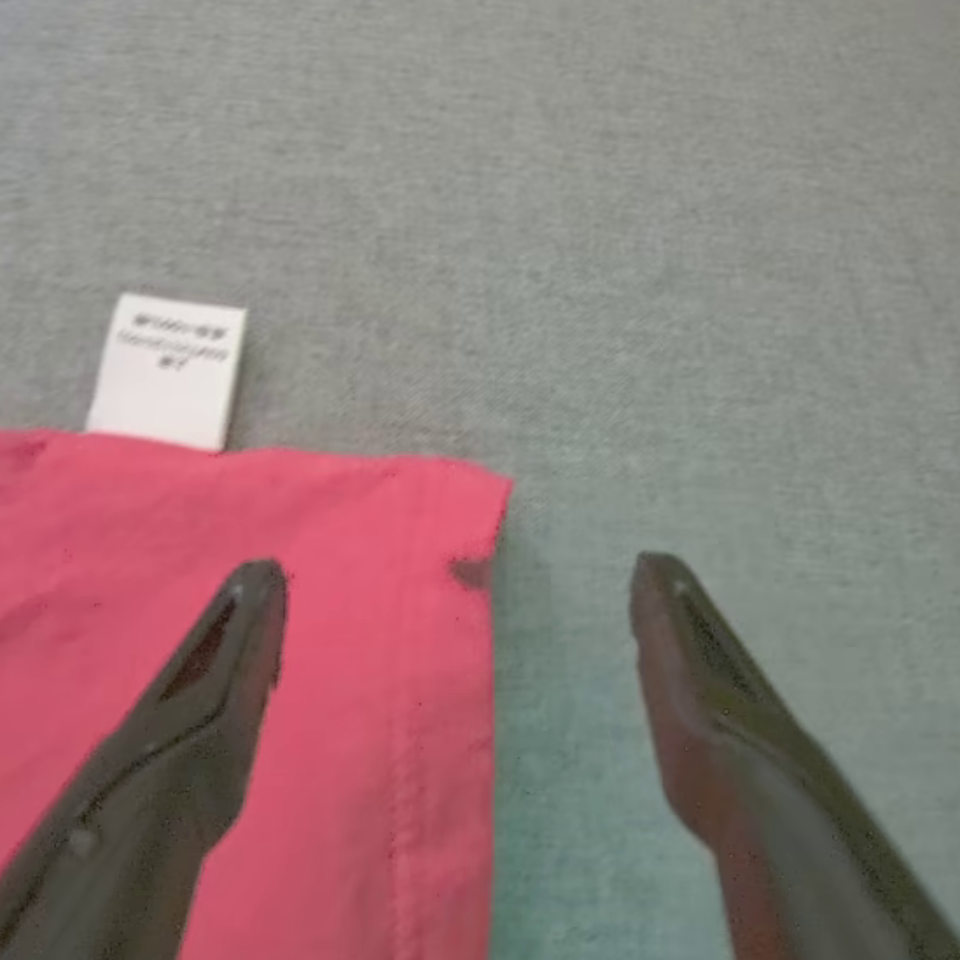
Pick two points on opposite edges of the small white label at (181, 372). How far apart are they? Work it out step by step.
Actual span ≈ 2.9 cm
Opposite edges: (100, 359), (236, 381)
Span in pixels = √((236 − 100)² + (381 − 359)²) = 138 px
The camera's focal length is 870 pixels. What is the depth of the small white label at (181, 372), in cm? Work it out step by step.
Distance from the camera = focal length × actual span / span in pixels = 870 × 2.9 / 138 = 18.3 cm
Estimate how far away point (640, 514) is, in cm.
18.2
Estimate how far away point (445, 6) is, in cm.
23.1
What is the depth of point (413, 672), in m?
0.150
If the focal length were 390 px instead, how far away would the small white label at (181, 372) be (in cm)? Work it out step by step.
Distance from the camera = focal length × actual span / span in pixels = 390 × 2.9 / 138 = 8.2 cm
